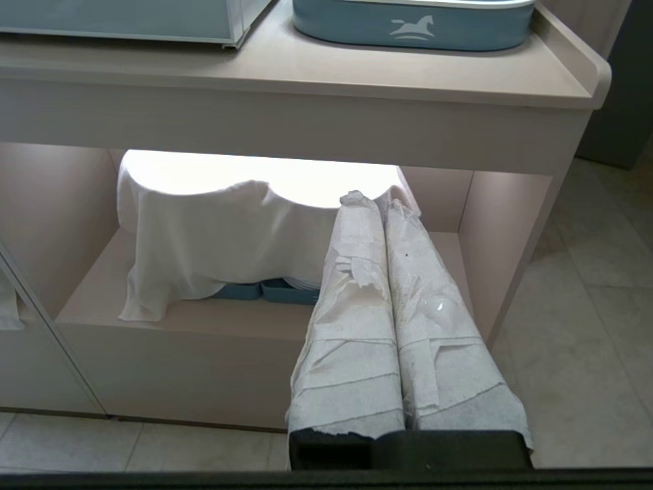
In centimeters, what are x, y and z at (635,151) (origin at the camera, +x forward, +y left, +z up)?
(202.3, -147.2, 44.5)

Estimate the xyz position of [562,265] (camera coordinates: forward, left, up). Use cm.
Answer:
(154.8, -85.3, -7.2)

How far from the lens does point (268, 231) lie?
0.782m

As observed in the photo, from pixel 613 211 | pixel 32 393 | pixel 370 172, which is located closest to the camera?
pixel 370 172

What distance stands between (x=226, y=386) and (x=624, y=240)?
1.553m

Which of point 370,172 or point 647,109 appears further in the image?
point 647,109

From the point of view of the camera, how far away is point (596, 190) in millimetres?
1855

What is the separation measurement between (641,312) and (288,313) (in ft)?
4.072

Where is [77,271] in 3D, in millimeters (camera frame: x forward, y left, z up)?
(932, 515, -56)

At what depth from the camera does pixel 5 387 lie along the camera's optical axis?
3.483 ft

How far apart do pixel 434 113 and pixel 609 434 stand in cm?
109.6

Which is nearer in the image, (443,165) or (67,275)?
(443,165)

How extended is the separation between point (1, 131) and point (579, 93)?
0.713m

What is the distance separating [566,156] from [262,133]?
0.378 meters

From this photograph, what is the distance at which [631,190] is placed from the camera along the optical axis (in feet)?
6.101

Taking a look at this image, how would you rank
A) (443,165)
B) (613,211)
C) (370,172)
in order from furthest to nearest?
(613,211), (370,172), (443,165)

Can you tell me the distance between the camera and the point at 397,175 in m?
0.816

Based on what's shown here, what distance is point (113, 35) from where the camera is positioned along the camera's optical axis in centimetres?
54.6

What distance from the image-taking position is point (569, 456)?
1081 mm

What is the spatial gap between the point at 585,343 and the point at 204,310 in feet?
3.752

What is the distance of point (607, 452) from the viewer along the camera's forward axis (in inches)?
43.13

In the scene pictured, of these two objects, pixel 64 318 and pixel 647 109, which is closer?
pixel 64 318

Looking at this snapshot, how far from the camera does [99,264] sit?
3.206 ft
